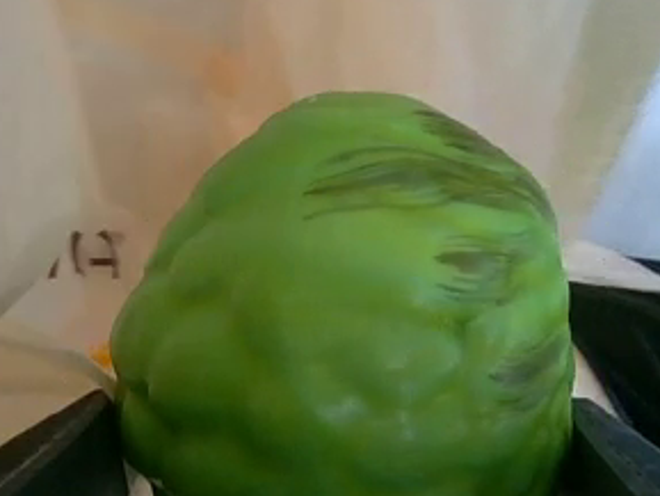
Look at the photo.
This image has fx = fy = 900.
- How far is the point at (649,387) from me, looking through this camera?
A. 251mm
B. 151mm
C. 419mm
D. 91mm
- A. 251mm
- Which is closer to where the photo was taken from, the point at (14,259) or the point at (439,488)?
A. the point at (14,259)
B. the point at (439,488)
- B. the point at (439,488)
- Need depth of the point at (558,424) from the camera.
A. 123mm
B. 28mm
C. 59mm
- A. 123mm
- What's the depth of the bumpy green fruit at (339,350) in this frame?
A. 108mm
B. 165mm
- A. 108mm
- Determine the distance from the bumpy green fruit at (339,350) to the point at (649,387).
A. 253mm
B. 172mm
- B. 172mm
